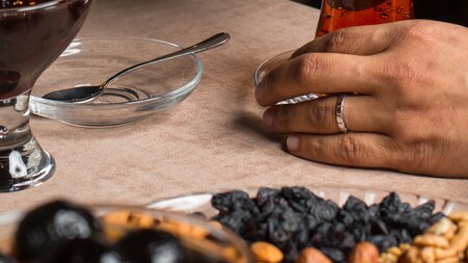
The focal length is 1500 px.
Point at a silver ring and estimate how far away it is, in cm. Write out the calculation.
Location: (341, 113)
Opposite edges: (340, 94), (343, 133)
Size in pixels = sqrt((343 - 340)^2 + (133 - 94)^2) = 39 px
Actual size: about 2.1 cm
Distance = focal length * actual size / size in pixels = 1500 * 2.1 / 39 = 80.8 cm
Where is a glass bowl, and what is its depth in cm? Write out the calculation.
Location: (121, 89)
Opposite edges: (32, 91), (200, 69)
Size in pixels = sqrt((200 - 32)^2 + (91 - 69)^2) = 169 px
Actual size: about 10.1 cm
Distance = focal length * actual size / size in pixels = 1500 * 10.1 / 169 = 89.6 cm
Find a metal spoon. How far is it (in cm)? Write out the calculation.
Location: (99, 88)
Opposite edges: (47, 99), (229, 34)
Size in pixels = sqrt((229 - 47)^2 + (99 - 34)^2) = 193 px
Actual size: about 11.3 cm
Distance = focal length * actual size / size in pixels = 1500 * 11.3 / 193 = 87.8 cm
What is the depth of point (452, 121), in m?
0.784
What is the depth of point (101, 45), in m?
0.944
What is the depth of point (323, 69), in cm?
80.4
